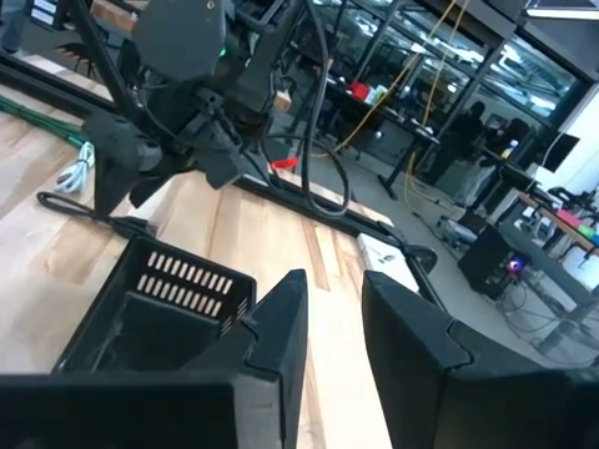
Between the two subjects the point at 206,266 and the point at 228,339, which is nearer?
the point at 228,339

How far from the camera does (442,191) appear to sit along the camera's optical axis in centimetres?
462.1

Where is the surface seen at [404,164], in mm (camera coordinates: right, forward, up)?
(1174, 4502, 674)

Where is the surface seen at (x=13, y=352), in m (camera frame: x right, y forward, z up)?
(-0.185, 0.263, -0.083)

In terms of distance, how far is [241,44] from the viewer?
331 mm

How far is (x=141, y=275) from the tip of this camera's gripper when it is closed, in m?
0.28

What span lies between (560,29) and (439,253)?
10.122ft

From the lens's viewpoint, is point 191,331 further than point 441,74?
No

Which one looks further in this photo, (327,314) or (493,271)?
(493,271)

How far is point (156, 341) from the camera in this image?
0.32 meters

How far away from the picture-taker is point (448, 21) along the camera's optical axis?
4047mm

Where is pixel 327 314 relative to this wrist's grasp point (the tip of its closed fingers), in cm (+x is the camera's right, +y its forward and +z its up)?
(2.1, 36.7, -8.8)

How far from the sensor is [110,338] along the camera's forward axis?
302 millimetres

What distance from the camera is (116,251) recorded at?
0.39 m

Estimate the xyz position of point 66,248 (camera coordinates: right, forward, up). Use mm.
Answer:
(-207, 362, -22)

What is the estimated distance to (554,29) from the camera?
4.43 meters

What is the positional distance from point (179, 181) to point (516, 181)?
3854 mm

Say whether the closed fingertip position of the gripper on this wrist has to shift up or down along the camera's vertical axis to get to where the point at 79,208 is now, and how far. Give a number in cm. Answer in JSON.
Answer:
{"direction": "up", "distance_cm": 3.3}

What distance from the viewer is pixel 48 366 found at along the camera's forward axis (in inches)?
10.52

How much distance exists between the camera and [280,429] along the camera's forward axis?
0.199ft

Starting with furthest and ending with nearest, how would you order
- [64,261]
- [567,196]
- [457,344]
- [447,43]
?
[447,43] → [567,196] → [64,261] → [457,344]

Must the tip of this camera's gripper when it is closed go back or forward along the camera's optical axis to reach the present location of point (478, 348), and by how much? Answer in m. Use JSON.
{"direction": "back", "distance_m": 0.045}

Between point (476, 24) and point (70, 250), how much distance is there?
487.1 centimetres

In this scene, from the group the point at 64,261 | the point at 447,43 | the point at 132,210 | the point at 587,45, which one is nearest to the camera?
the point at 64,261

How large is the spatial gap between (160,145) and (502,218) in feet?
12.53

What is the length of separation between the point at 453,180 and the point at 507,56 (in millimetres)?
1435

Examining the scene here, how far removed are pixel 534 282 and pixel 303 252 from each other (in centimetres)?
337.4
